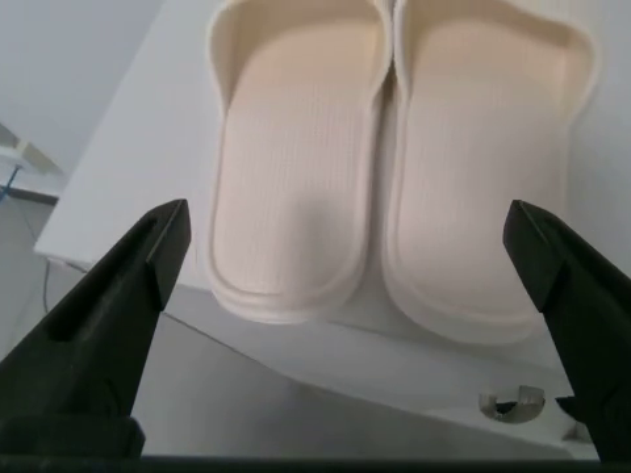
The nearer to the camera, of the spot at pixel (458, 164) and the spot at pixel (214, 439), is the spot at pixel (458, 164).
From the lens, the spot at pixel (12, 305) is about 1.192m away.
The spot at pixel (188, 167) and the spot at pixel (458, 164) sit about 0.140m from each other.
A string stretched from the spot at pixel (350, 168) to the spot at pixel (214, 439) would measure 0.978m.
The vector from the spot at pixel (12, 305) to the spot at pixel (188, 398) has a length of 0.578m.
